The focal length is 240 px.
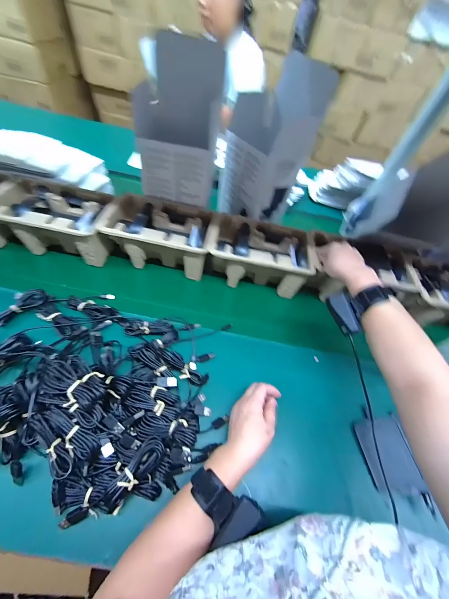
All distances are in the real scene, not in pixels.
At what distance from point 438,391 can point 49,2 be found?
88.82 inches

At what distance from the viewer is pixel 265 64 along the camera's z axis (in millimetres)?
976

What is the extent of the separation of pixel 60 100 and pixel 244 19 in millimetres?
1288

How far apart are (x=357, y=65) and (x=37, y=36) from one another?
5.589ft

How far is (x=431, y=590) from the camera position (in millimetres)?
176

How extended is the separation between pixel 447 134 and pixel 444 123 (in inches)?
11.61

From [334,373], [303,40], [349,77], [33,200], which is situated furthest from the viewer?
[303,40]

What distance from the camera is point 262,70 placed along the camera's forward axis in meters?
0.982

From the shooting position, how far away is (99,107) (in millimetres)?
1728

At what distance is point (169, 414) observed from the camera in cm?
35.3

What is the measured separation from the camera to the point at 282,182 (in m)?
0.573

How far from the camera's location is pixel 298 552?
21.6 centimetres

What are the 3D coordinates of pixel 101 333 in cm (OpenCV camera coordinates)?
(-23.4, 6.5, 46.0)

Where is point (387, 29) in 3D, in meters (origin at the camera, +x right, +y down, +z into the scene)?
(0.800, -1.322, 1.184)

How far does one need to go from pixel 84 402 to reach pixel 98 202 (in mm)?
420

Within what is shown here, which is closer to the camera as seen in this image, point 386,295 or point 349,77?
point 386,295

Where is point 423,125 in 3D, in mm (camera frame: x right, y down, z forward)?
(486, -423, 588)

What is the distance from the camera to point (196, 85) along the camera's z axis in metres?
0.499

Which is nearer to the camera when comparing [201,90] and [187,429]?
[187,429]

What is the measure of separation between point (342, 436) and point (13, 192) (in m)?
0.818

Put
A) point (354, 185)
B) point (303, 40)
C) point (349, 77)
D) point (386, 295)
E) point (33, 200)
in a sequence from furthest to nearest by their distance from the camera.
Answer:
point (303, 40)
point (349, 77)
point (354, 185)
point (33, 200)
point (386, 295)

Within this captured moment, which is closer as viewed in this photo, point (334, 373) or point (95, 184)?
point (334, 373)

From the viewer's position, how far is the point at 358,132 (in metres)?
1.650
